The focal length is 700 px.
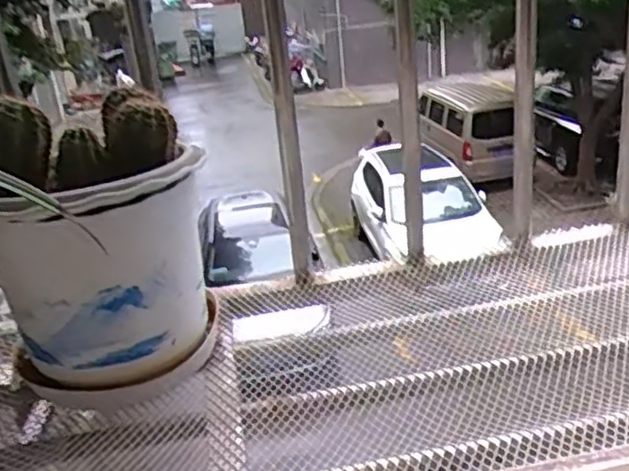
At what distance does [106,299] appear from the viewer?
50.3cm

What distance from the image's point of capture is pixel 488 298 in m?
0.643

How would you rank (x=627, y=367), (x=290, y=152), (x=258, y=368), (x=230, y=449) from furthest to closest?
(x=290, y=152) → (x=258, y=368) → (x=627, y=367) → (x=230, y=449)

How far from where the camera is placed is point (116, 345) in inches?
20.41

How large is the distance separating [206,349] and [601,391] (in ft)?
1.011

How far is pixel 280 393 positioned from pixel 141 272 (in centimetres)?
14.1

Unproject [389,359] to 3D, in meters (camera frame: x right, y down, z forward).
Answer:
(0.062, 0.101, 0.571)

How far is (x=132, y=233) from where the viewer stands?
503 millimetres

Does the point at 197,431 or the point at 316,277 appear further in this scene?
the point at 316,277

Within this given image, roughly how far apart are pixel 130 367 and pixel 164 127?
0.182 metres

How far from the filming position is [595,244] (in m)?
0.723

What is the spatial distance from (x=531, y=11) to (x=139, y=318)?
17.63 inches

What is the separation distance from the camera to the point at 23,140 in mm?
538

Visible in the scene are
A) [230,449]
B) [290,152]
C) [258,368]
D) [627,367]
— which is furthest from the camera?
[290,152]

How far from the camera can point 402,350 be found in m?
0.582

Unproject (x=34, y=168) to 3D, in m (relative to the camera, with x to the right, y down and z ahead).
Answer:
(-0.210, -0.051, 0.532)

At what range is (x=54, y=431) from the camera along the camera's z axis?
515 mm

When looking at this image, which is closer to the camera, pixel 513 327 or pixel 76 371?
pixel 76 371

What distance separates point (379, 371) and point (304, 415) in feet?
0.243

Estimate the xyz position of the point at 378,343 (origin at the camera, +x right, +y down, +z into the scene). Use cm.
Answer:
(5.5, 9.3, 59.4)

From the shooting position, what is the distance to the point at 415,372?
0.548 meters

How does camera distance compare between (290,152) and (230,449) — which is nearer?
(230,449)

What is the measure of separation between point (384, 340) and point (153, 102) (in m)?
0.273
